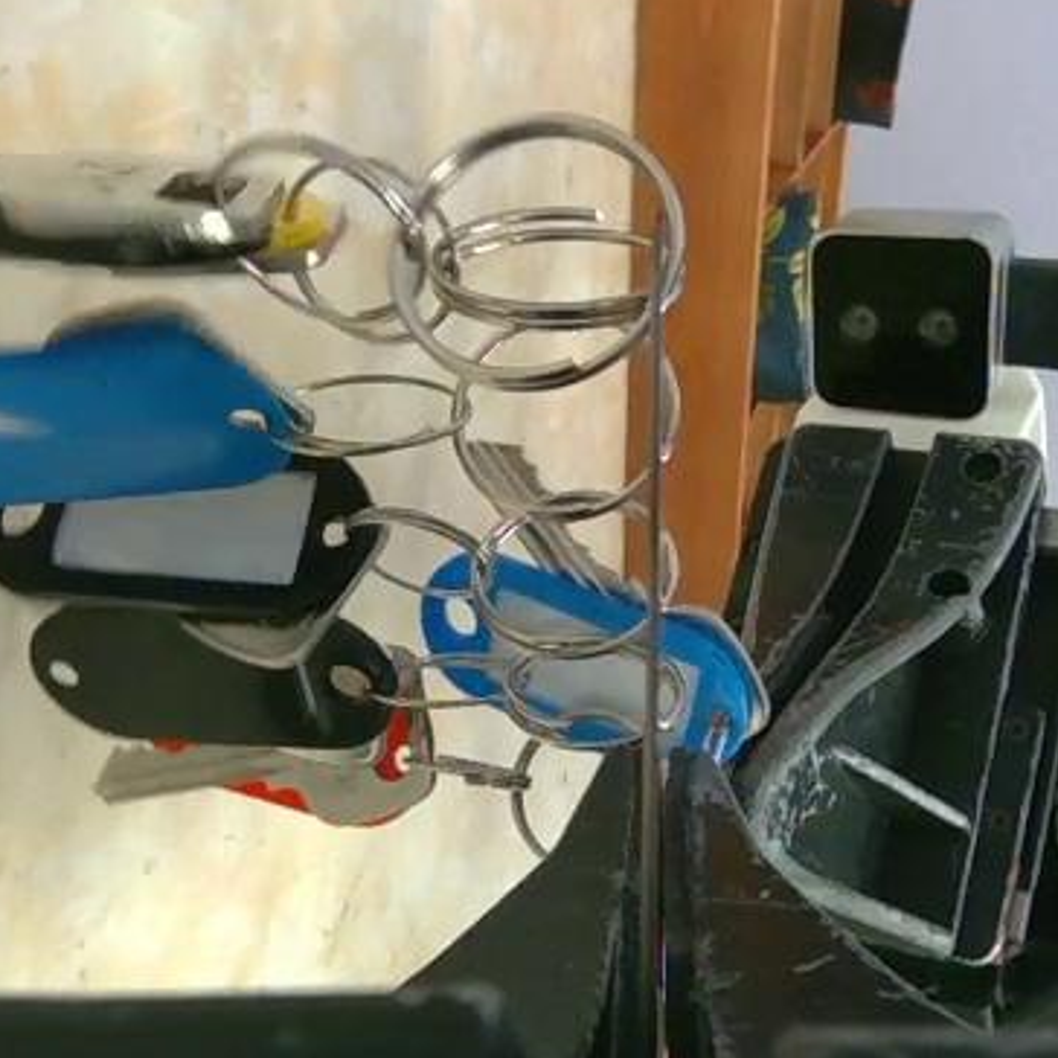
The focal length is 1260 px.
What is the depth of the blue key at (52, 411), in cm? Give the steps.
Real size ≈ 1.7 cm
Endpoints: (47, 346), (60, 500)
Size in the image = √((60 − 47)² + (500 − 346)²) = 155 px
Distance = focal length × real size / size in the image = 1260 × 1.7 / 155 = 13.8 cm
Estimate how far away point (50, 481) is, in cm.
13.6
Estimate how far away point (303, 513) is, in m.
0.151
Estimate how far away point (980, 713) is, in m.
0.239
